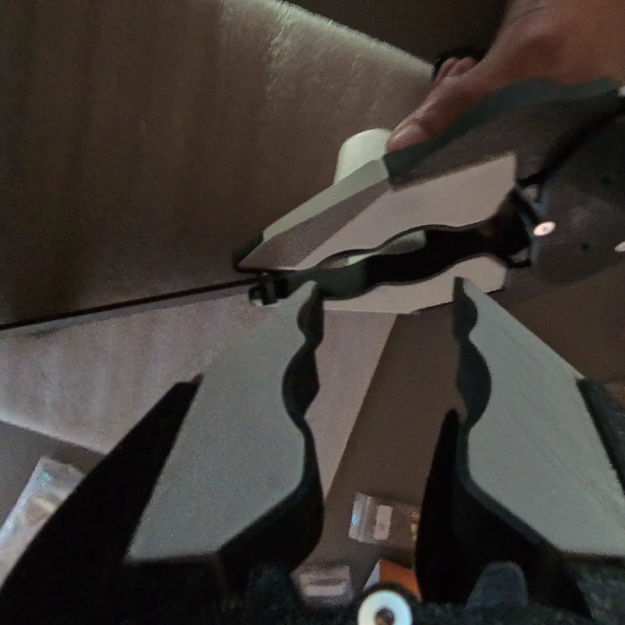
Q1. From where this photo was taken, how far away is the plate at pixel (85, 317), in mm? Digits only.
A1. 232

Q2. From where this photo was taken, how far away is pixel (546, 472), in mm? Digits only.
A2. 66

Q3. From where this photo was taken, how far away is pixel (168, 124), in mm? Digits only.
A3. 285

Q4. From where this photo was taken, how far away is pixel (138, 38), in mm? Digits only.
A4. 276

